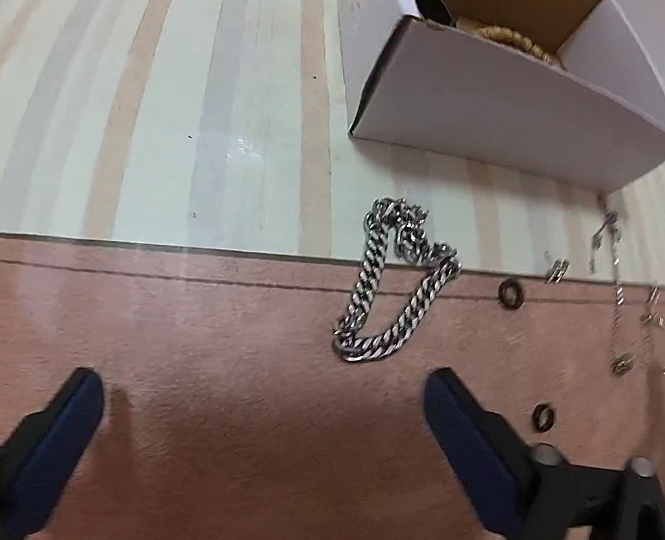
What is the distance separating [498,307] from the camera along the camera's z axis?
0.164 metres

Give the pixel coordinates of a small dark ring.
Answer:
[511, 294]

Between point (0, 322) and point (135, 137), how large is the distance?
0.093 m

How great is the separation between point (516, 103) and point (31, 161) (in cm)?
19.8

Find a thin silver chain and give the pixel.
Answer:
(617,283)

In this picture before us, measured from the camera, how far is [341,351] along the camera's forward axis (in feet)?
0.461

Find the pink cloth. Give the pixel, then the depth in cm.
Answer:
[195,465], 11.9 cm

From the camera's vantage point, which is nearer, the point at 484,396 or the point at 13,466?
the point at 13,466

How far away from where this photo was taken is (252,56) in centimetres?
16.5

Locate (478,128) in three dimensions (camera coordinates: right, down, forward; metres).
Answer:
(0.064, -0.058, 0.154)

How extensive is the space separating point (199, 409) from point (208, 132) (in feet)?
0.352

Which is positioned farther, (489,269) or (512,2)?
(512,2)

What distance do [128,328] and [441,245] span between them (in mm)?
125

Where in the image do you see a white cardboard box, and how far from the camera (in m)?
[487,108], 0.139 m

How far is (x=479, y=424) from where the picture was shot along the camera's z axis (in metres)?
0.085

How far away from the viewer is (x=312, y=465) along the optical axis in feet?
0.425

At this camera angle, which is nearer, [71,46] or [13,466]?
[13,466]

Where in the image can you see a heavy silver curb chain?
(396, 283)

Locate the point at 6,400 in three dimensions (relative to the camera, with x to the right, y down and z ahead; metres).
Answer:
(-0.116, 0.050, 0.103)

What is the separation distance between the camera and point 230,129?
152 mm

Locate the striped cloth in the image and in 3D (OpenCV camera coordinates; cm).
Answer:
[143,62], at (-8.4, -9.6, 15.0)

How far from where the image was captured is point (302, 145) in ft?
0.520

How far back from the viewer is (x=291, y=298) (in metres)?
0.142
